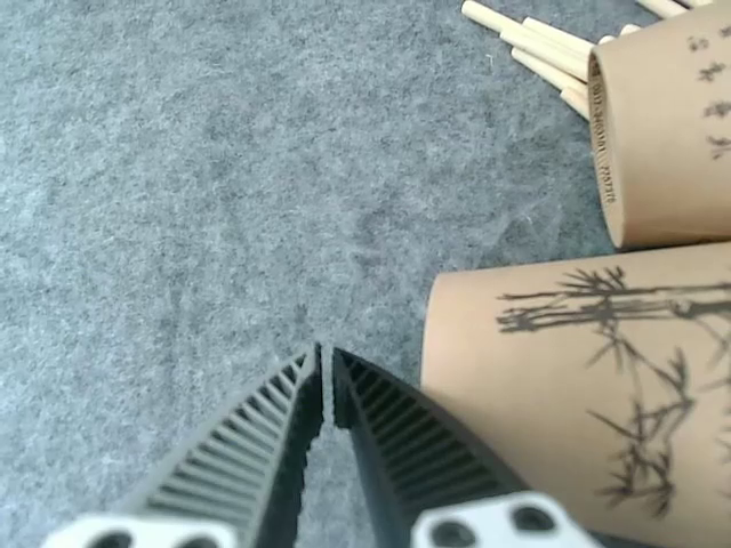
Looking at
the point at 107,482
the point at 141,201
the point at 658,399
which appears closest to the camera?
the point at 658,399

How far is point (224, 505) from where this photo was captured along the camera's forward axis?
0.264 feet

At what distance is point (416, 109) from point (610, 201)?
75 mm

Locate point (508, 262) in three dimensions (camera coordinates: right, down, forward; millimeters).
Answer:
(46, -4, 163)

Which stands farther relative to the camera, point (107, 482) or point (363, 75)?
point (363, 75)

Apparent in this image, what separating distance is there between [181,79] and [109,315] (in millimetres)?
100

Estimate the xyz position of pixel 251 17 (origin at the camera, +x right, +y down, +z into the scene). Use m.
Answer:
(-0.047, -0.108, 0.217)

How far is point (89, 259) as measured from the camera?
190 millimetres

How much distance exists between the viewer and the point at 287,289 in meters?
0.173

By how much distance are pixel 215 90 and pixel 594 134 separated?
14.2 centimetres

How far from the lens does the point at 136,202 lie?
195 mm

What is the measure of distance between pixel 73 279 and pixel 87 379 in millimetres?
39

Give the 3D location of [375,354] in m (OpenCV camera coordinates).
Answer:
(0.004, 0.025, 0.160)

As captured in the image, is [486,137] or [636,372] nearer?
[636,372]

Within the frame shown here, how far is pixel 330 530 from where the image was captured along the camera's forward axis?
0.476 feet

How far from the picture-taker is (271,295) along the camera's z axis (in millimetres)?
173

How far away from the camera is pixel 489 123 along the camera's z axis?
181 millimetres

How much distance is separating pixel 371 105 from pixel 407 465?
0.141 m

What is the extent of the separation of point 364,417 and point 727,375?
2.58 inches

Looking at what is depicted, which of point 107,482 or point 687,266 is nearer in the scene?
point 687,266

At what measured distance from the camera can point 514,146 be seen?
176 millimetres

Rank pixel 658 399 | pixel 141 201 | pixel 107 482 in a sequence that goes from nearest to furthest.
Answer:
pixel 658 399 → pixel 107 482 → pixel 141 201

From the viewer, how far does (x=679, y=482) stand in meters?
0.092
